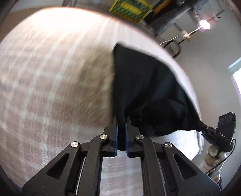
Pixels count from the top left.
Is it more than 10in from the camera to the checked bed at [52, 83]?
no
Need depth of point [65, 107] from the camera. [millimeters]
approx. 136mm
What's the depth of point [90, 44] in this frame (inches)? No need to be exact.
approx. 9in
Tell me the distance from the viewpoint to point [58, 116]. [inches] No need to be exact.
approx. 5in
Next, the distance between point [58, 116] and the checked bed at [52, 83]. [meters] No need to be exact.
approx. 0.06m
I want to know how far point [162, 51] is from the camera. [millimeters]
approx. 496mm
